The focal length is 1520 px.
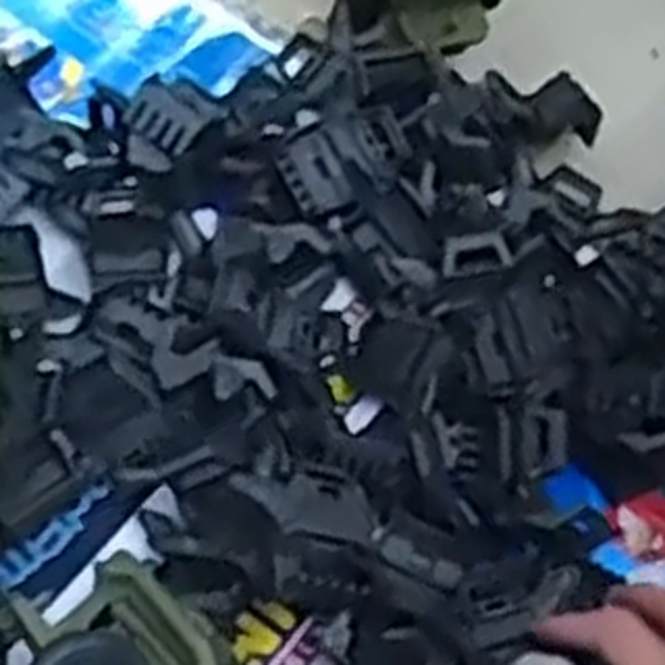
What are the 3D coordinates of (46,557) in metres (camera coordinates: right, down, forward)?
(-0.117, 0.092, 0.615)

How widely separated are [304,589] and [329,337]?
0.425 feet

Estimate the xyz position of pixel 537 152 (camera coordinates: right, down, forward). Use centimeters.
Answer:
(9.8, -8.6, 73.2)

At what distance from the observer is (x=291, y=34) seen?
0.765 m

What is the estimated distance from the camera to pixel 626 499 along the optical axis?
0.661m

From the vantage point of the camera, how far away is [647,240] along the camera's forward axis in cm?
70.8

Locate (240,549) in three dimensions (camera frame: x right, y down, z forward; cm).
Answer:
(-3.6, 8.4, 58.3)

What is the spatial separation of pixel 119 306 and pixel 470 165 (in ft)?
0.544

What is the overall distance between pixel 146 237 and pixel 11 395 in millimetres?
102

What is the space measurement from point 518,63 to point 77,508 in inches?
12.39

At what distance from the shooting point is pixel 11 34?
73.0 centimetres

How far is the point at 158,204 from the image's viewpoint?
0.684 m

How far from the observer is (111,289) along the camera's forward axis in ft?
2.184

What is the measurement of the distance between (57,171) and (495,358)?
0.664ft

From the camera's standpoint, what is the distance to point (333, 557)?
0.573 meters

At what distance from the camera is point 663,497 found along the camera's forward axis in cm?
66.0

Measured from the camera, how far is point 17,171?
64.5 cm
